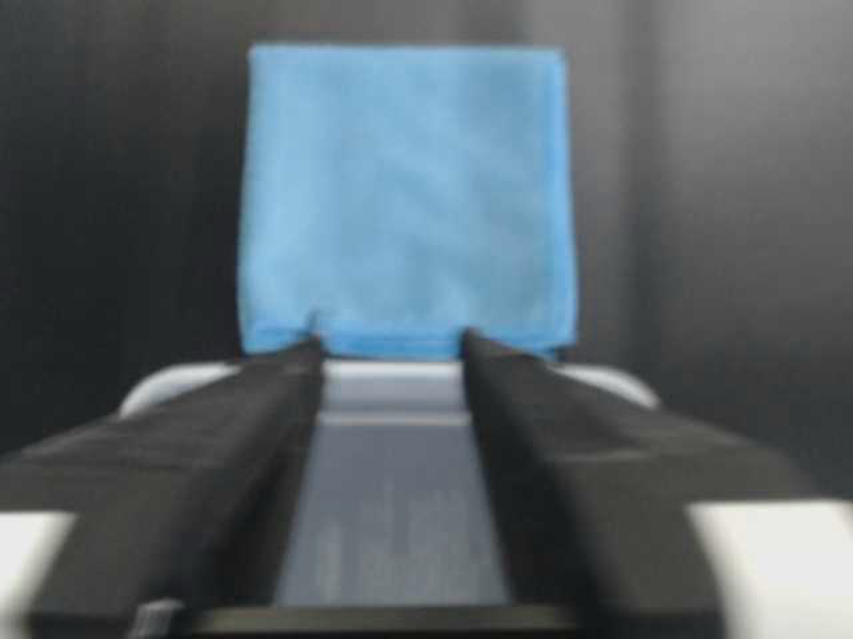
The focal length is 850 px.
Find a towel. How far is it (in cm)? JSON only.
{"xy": [407, 216], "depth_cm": 39.8}
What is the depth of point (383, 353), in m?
0.385
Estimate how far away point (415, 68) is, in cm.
41.5
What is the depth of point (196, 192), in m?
0.415
